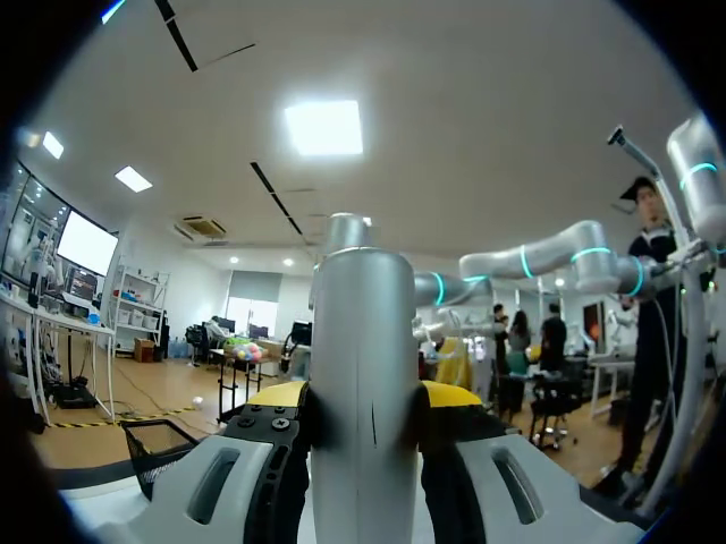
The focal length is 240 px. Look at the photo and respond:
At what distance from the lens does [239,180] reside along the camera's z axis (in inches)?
93.83

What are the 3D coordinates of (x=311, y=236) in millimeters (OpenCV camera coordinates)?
(-955, -742, 3875)

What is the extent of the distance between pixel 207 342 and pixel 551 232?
6.627 meters

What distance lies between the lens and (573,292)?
11.993 feet

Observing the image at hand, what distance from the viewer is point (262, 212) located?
3107mm

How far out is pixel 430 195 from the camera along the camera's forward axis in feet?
8.544

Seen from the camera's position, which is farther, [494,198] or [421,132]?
[494,198]

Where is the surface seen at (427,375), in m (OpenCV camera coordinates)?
(1.006, 1.642, 3.846)

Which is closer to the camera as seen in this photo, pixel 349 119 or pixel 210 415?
pixel 349 119

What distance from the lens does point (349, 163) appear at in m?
2.196

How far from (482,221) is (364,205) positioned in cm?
161.9

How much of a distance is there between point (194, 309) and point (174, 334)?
83.0 cm

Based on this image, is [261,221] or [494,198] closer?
[494,198]

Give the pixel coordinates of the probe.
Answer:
(363, 341)

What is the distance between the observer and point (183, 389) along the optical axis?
2219 millimetres

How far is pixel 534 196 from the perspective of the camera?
223.5 cm

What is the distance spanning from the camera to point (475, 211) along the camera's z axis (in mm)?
2776

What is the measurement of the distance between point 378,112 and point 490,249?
3038 mm
